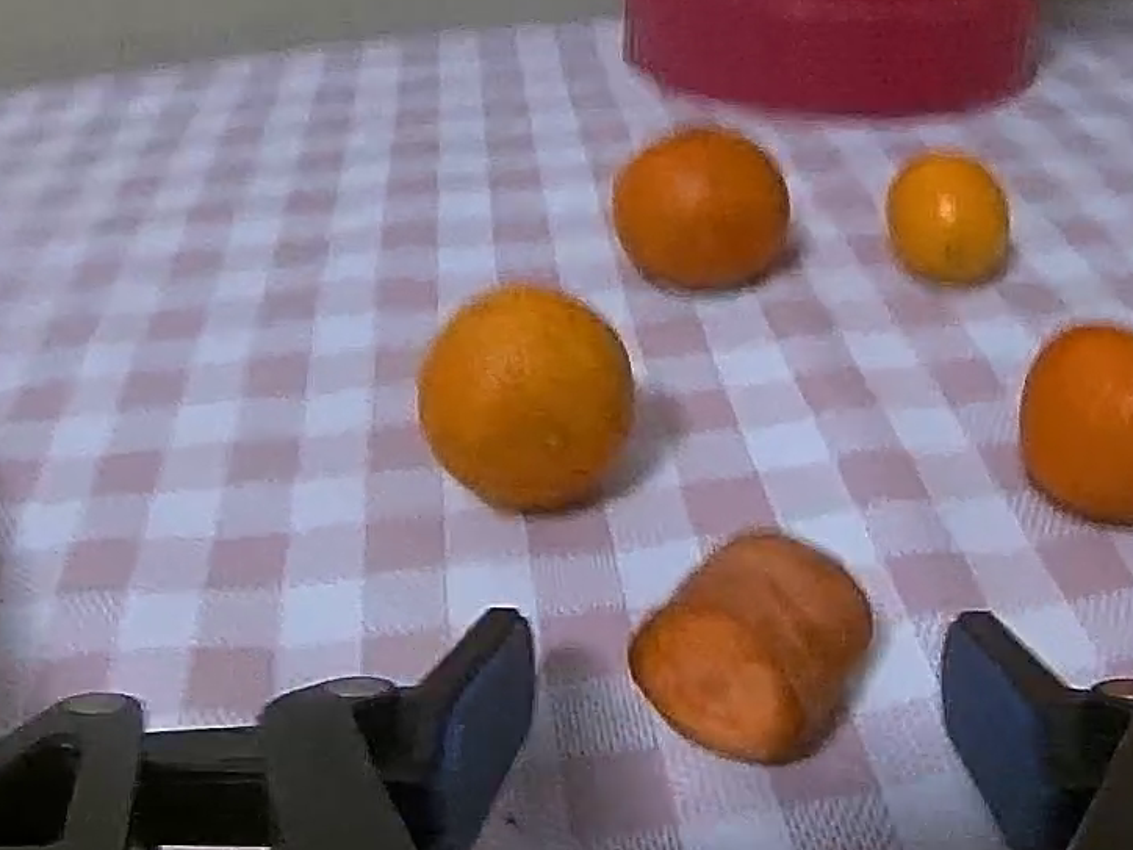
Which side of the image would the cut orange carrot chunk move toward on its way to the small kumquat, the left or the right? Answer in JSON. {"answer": "right"}
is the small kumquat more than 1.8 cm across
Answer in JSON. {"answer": true}
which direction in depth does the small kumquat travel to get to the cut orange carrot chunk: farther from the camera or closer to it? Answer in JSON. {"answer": "closer"}
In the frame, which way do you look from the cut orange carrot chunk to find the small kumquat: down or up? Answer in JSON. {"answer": "up"}
